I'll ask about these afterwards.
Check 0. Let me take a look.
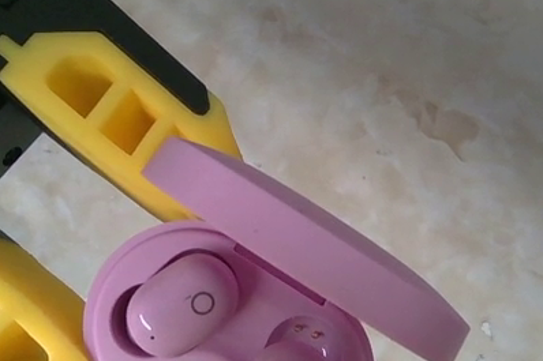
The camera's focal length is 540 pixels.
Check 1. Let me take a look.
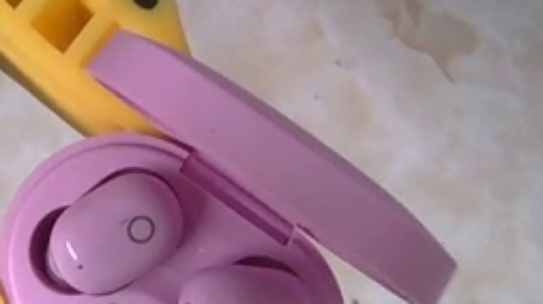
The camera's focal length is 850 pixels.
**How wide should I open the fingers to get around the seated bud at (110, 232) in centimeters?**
1.5

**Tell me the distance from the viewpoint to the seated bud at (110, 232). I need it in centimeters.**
12.9

